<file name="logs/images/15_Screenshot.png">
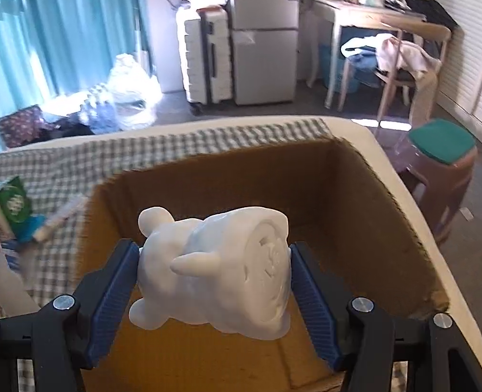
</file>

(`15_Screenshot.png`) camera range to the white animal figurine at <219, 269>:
84 mm
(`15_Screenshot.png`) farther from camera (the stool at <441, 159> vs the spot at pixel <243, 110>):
the spot at pixel <243, 110>
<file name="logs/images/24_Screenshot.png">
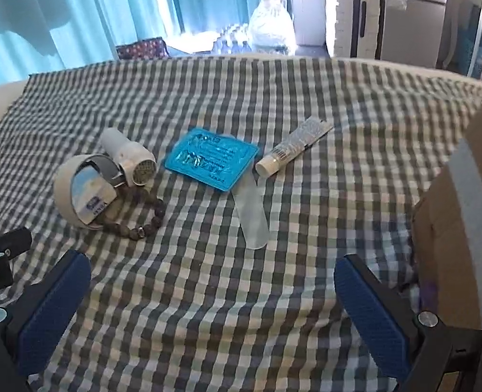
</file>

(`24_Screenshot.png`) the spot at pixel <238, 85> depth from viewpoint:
408 mm
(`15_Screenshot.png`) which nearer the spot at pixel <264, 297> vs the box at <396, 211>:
the spot at pixel <264, 297>
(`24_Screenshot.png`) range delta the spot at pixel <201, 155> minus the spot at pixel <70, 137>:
-54 mm
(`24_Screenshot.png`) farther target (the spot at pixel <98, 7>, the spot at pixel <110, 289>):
the spot at pixel <98, 7>
